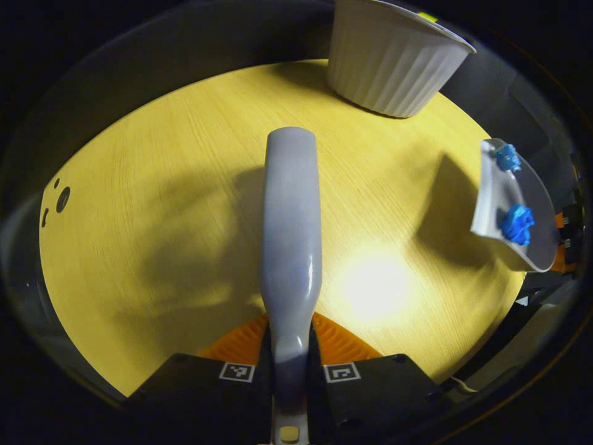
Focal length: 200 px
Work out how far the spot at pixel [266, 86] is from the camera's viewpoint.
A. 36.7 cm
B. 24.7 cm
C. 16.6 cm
B. 24.7 cm
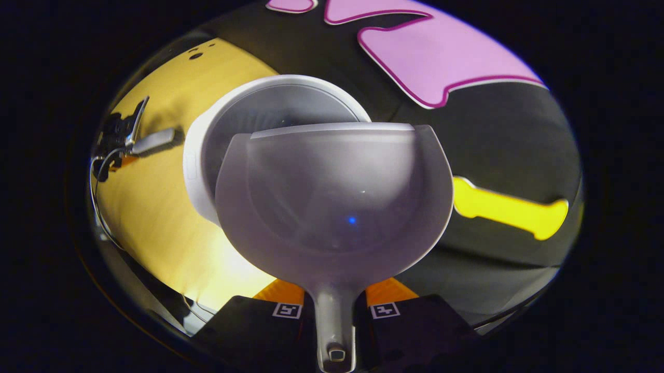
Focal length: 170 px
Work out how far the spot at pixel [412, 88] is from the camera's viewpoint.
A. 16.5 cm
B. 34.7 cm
A. 16.5 cm
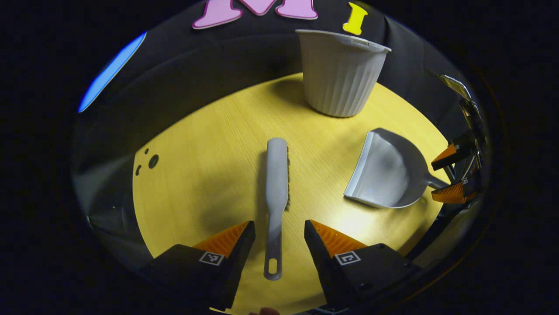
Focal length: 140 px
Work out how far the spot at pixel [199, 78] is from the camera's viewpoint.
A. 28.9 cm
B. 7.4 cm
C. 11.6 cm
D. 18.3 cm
A. 28.9 cm
